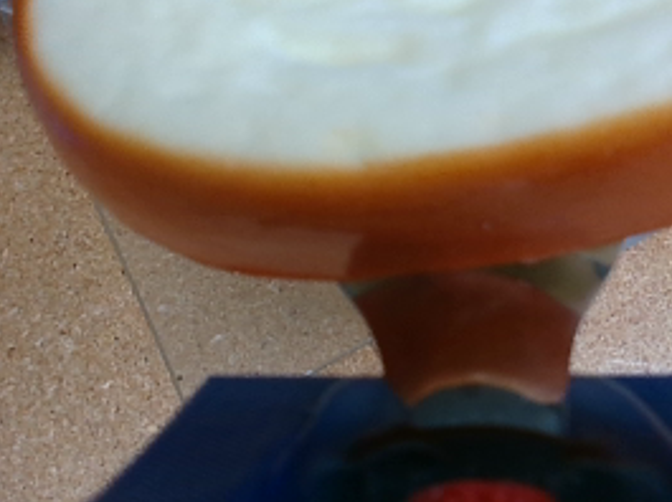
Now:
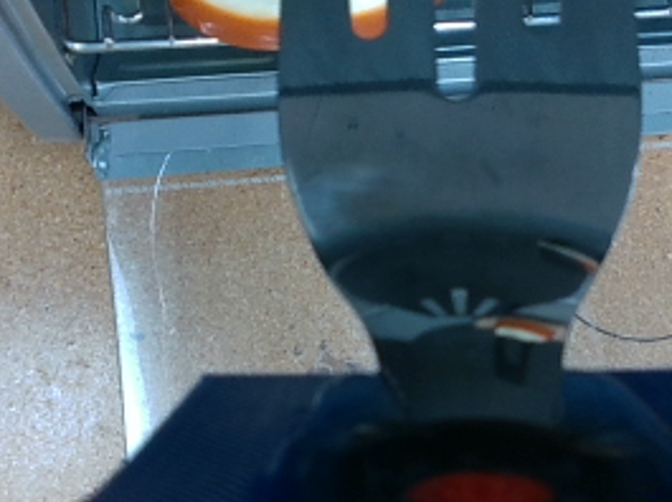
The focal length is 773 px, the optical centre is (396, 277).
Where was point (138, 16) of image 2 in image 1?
out of view
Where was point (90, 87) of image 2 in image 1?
out of view
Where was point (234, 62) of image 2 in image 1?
out of view
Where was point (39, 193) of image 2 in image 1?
out of view
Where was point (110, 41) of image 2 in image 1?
out of view
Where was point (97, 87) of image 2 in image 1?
out of view
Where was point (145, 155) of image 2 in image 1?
out of view
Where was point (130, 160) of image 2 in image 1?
out of view
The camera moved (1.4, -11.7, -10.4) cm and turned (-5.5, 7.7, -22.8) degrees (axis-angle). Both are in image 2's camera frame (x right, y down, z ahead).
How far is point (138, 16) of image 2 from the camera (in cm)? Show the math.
In image 1: out of view, so can't triangulate
Depth by eye ≈ 27.0 cm
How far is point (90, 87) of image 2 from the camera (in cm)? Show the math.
In image 1: out of view, so can't triangulate
Depth by eye ≈ 29.7 cm
